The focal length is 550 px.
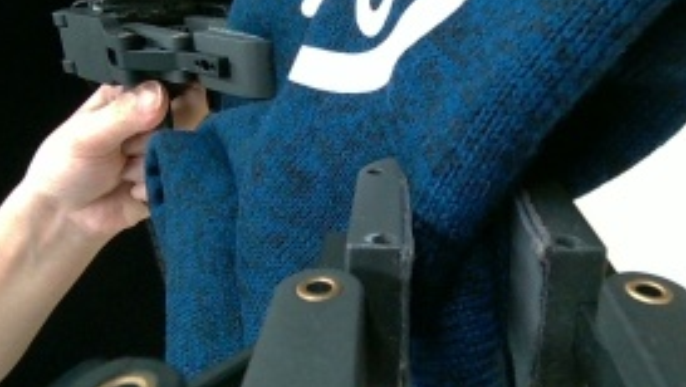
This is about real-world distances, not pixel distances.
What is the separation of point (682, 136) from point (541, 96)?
0.256 metres

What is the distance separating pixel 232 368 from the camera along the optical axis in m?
0.070

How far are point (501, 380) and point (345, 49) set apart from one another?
8.3 centimetres

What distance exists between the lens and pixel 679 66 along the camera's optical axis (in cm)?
8.2

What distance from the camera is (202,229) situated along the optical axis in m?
0.185

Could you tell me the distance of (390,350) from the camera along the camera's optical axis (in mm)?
75

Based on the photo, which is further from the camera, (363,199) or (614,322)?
(363,199)

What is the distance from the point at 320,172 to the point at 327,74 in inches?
1.04

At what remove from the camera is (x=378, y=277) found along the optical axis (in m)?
0.072

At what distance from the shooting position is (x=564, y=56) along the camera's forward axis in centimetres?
7.3

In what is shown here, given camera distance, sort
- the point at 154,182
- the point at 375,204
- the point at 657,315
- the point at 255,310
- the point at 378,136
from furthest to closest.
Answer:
1. the point at 154,182
2. the point at 255,310
3. the point at 378,136
4. the point at 375,204
5. the point at 657,315

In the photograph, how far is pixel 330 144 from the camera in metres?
0.128

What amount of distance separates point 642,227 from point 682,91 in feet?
0.686

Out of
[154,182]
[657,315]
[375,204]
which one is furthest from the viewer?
[154,182]

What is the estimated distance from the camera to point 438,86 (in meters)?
0.090

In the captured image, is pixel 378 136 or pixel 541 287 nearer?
pixel 541 287

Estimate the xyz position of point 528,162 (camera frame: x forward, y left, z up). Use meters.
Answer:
(0.082, -0.029, 0.005)

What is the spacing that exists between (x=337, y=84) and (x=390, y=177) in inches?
1.87

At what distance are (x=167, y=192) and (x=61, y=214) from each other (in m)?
0.137

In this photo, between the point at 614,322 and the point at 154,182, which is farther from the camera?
the point at 154,182

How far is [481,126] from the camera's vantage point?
0.264 feet

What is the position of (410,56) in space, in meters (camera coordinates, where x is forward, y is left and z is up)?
(0.101, -0.013, 0.026)

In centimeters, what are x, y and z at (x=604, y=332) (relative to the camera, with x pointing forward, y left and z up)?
(6.4, -3.1, -1.7)
